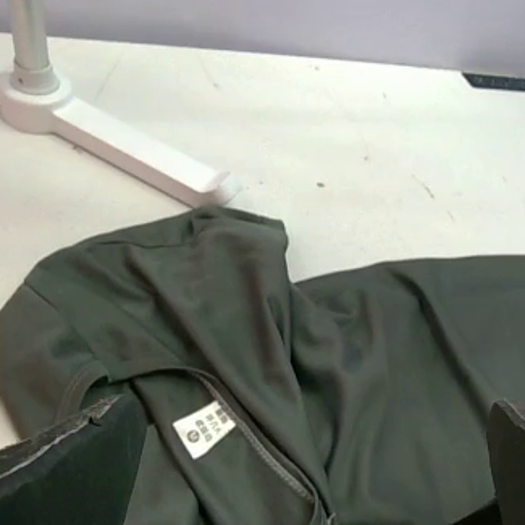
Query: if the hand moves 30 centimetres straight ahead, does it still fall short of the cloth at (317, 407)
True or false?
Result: false
